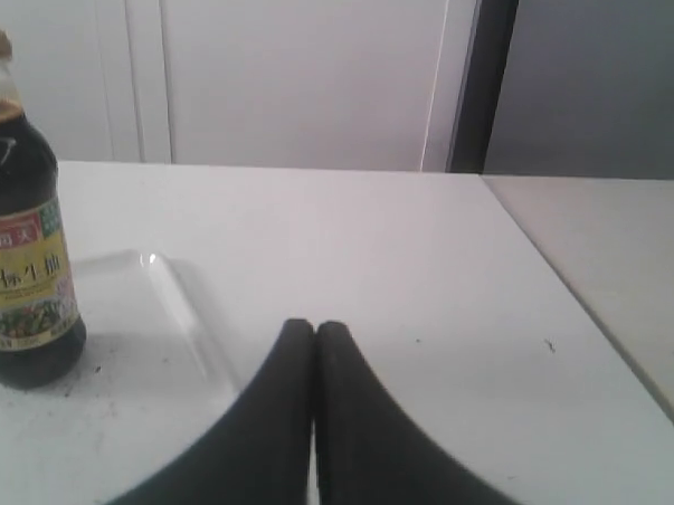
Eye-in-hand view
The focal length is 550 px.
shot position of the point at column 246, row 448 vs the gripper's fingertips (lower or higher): lower
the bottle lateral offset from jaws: left by 0.178 m
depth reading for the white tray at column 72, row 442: 0.338 m
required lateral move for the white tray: left
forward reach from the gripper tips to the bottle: 0.204 m
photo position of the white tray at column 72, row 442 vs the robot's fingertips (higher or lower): lower
